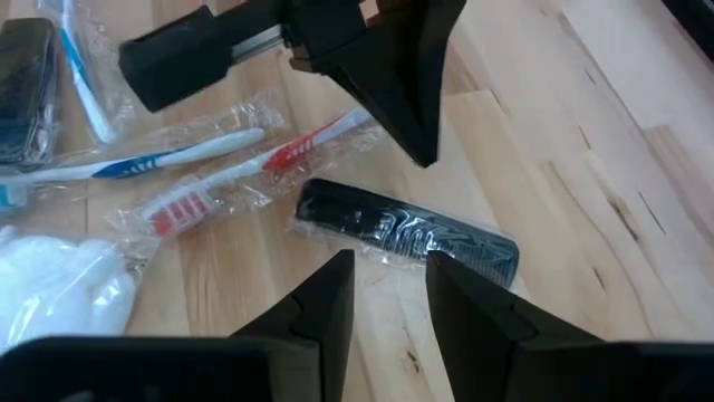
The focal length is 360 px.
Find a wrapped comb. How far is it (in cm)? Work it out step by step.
Location: (406, 237)
Edges: (299, 196), (518, 265)
Size in pixels = √((518 - 299)² + (265 - 196)²) = 230 px
Actual size ≈ 13.0 cm
Depth = focal length × actual size / size in pixels = 360 × 13.0 / 230 = 20.3 cm
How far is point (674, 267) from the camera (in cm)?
21.2
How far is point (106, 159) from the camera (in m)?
0.205
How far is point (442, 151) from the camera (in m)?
0.229
